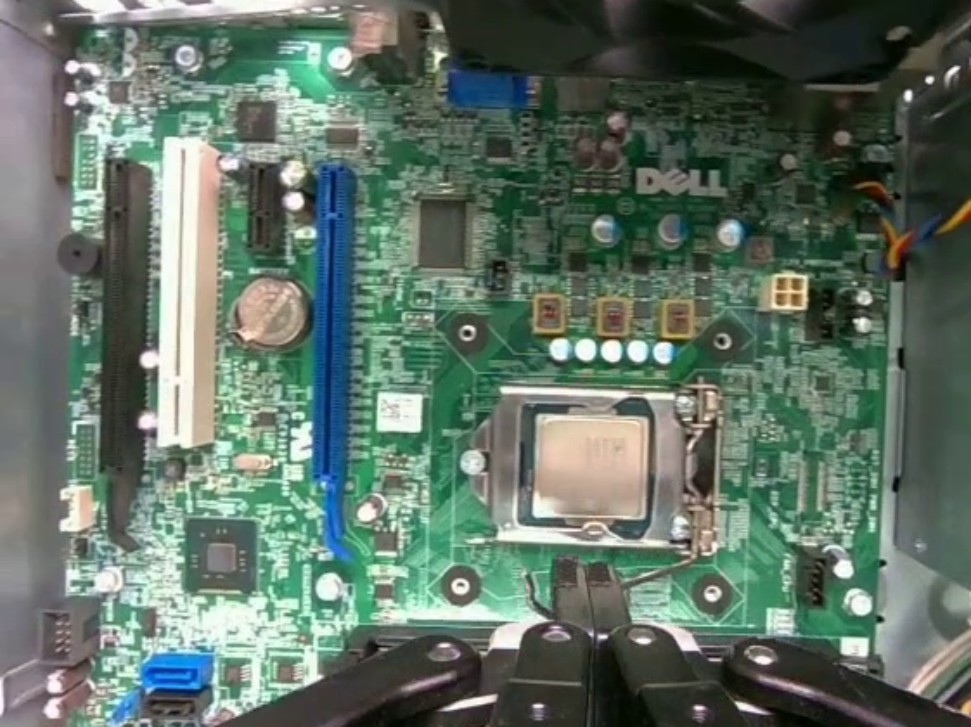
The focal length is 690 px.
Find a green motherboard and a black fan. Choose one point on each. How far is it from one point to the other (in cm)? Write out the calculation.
Green motherboard: pixel (606, 324), depth ≈ 19.7 cm
Black fan: pixel (833, 12), depth ≈ 13.6 cm
Difference in the image plane ≈ 7.1 cm
Depth difference = 19.7 − 13.6 = 6.1 cm
Straight-line distance = √(difference in the image plane² + depth difference²) = √(7.1² + 6.1²) = 9.4 cm
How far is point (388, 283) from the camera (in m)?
0.204
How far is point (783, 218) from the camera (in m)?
0.203
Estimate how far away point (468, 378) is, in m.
0.205
